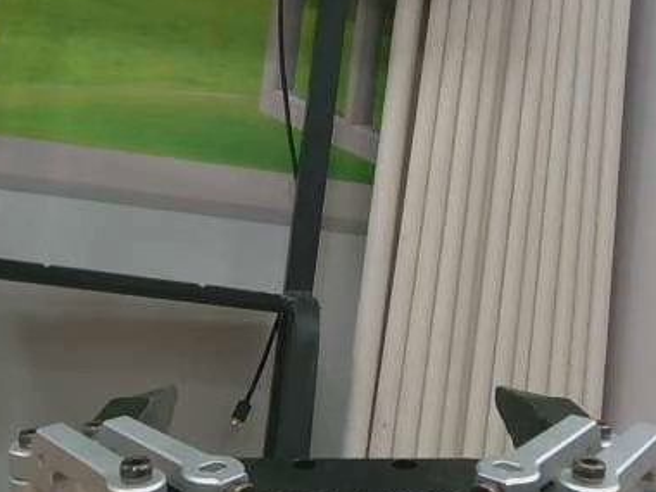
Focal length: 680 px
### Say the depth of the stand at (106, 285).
778 millimetres.

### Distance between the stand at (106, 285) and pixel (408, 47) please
559 millimetres.

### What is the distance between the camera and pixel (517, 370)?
989 millimetres.

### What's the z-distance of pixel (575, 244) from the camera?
1005 millimetres.

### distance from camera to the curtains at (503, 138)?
1000 millimetres.

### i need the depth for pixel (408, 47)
1010 millimetres.

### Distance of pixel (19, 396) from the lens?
1046 millimetres.

